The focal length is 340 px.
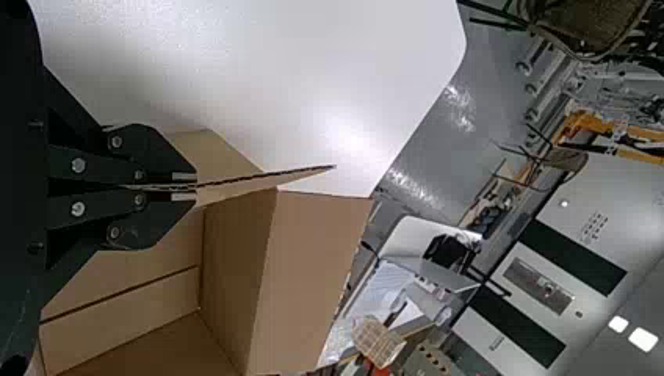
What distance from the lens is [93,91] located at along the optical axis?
24.8cm

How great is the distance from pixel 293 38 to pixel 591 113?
652.5cm

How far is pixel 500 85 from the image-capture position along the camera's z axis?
2891 millimetres

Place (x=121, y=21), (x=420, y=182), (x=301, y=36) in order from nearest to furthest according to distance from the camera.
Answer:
(x=121, y=21)
(x=301, y=36)
(x=420, y=182)

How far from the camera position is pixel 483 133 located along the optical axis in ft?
10.573

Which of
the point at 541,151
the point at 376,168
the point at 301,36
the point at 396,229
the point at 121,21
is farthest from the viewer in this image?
the point at 541,151

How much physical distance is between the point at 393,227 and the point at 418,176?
1.845 meters

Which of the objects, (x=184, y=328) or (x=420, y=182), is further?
(x=420, y=182)

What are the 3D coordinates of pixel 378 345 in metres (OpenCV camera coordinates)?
(0.160, 0.556, 1.181)

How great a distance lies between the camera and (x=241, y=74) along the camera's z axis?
31.4cm

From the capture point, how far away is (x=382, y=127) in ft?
1.619

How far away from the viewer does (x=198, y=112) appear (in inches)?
12.04

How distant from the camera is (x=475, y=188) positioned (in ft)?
12.976

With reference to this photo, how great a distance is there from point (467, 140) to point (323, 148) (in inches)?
114.67

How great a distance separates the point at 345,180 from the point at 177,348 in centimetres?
29.6

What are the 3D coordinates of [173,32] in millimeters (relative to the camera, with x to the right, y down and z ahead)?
(-123, -120, 260)

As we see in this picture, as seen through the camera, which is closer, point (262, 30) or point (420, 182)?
point (262, 30)

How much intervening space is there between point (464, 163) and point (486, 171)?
2.617 feet

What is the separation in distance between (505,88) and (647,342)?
527.8 cm

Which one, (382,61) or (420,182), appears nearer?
(382,61)

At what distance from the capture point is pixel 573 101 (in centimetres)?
453.7

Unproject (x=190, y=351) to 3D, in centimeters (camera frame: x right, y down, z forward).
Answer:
(-15.3, 17.8, 36.1)

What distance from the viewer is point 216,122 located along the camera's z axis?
323mm
